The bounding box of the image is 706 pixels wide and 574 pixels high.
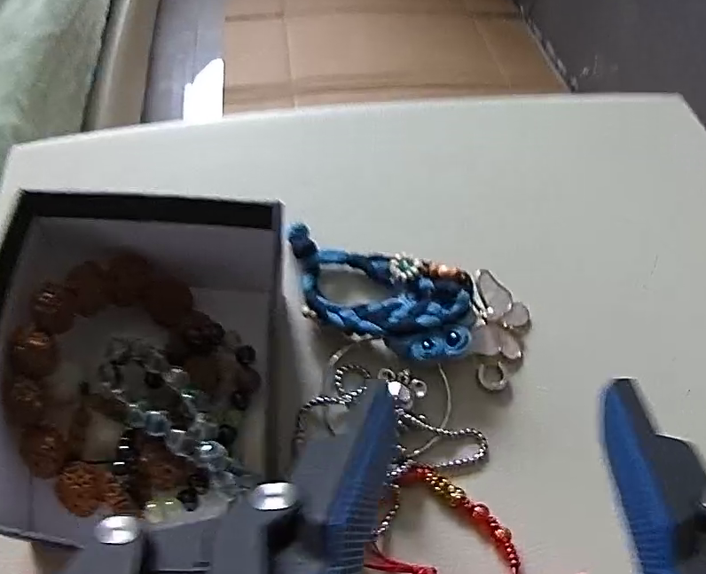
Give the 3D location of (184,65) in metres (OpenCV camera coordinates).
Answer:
(-0.345, -0.407, 0.956)

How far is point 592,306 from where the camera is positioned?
23.7 cm

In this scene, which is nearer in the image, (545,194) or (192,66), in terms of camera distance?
(545,194)

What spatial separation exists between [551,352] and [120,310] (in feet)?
0.594

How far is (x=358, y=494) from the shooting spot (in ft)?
0.280

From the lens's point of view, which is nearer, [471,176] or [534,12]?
[471,176]

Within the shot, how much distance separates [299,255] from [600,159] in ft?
0.601

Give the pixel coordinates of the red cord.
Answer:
(470, 530)

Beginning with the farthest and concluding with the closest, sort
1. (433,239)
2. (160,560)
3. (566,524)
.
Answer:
(433,239) → (566,524) → (160,560)

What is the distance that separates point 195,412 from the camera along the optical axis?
175 millimetres

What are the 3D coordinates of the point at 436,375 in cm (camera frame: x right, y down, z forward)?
(3.3, 3.6, 21.8)

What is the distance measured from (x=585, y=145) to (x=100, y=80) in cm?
50.7

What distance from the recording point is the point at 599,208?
267mm

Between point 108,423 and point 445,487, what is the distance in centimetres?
12.6

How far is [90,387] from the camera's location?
0.190 m

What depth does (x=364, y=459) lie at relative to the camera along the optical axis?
93mm

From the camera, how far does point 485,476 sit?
0.197 m

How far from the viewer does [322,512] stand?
0.257 feet
